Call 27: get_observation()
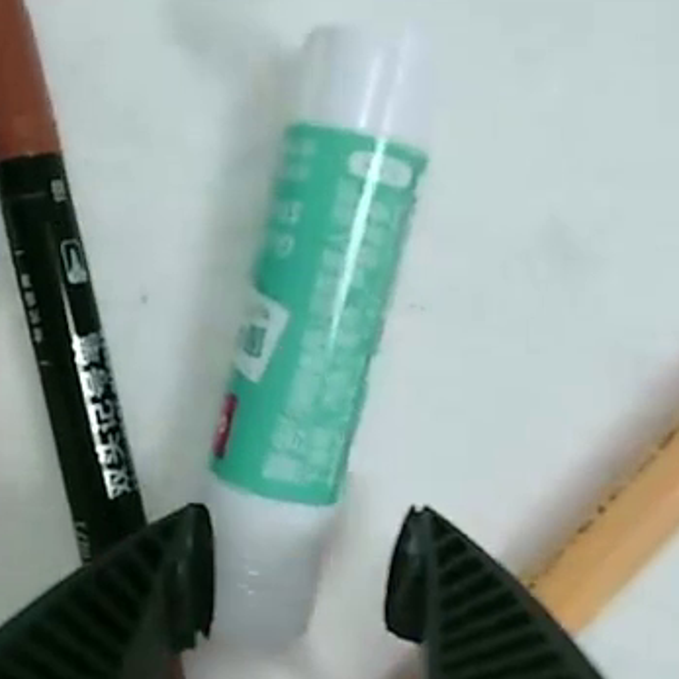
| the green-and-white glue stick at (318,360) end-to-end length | 0.092 m |
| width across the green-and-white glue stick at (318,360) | 0.020 m |
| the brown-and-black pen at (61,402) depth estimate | 0.133 m |
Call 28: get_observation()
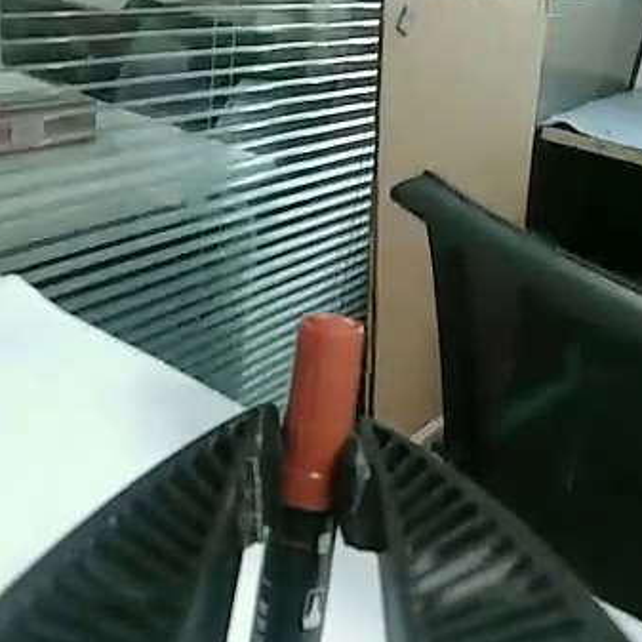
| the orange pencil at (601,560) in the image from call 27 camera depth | 0.137 m |
